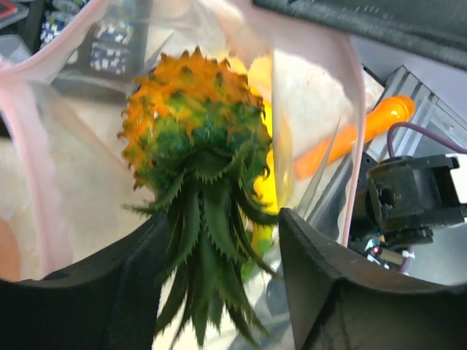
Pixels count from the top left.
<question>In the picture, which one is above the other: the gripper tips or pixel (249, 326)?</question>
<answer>The gripper tips appear above pixel (249, 326) in the picture.</answer>
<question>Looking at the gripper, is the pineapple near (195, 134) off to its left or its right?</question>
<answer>I'd say left.</answer>
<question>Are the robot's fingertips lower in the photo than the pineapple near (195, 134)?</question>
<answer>Yes.</answer>
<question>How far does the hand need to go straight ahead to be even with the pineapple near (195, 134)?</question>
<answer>Looks like 4.3 centimeters.</answer>
